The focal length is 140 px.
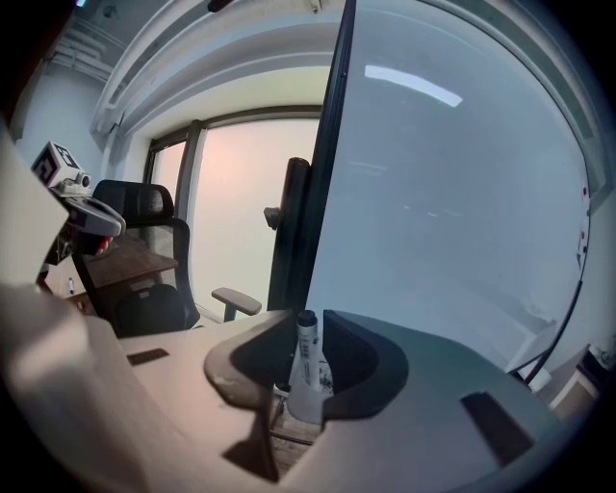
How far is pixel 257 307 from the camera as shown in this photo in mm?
521

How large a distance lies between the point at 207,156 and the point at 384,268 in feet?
4.59

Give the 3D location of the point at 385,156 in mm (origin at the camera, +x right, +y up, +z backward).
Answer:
(69, 77, -110)

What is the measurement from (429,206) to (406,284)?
77 millimetres

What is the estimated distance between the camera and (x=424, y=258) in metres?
0.12

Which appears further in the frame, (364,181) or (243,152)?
(243,152)

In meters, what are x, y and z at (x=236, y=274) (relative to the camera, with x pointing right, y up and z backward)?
(-0.528, -0.238, -0.984)

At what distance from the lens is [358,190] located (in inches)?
4.68

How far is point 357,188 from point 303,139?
0.91 metres

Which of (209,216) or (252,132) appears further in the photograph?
(209,216)

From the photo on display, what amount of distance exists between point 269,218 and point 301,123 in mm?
989

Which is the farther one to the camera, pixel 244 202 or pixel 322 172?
pixel 244 202

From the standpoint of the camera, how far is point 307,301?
0.456ft

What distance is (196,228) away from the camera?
1017 mm

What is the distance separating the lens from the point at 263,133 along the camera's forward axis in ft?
2.75

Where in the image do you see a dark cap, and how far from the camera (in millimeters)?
(307, 317), 98 millimeters

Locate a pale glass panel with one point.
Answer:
(452, 192)

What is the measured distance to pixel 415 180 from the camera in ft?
0.35

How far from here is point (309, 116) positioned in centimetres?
75.9
